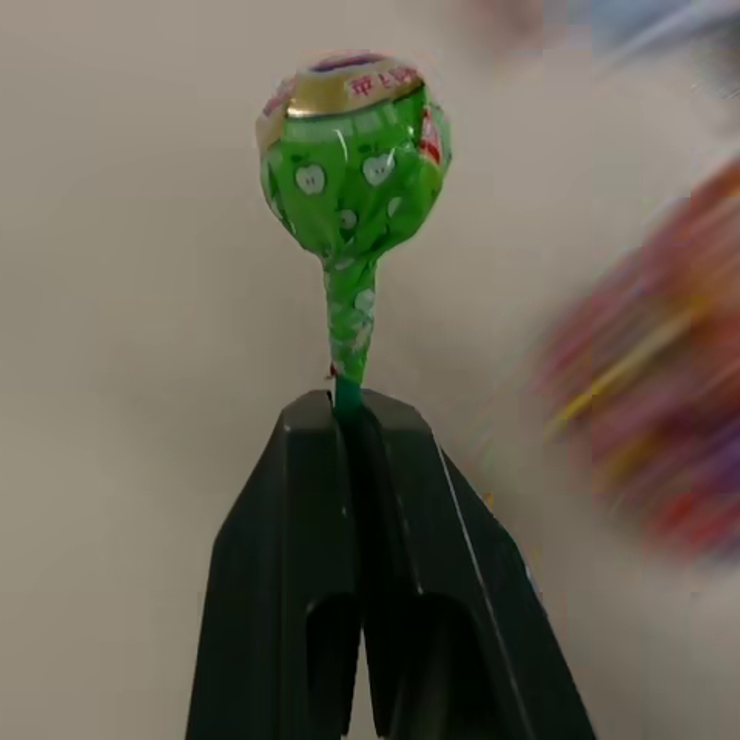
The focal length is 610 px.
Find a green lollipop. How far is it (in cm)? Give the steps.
Pixel: (353, 154)
Opposite edges: (297, 241), (443, 183)
Size in pixels = sqrt((443 - 297)^2 + (241 - 183)^2) = 157 px
True size ≈ 2.2 cm
Distance = focal length * true size / size in pixels = 610 * 2.2 / 157 = 8.5 cm
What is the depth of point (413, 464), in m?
0.071
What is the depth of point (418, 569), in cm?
6.0
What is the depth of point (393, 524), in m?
0.065
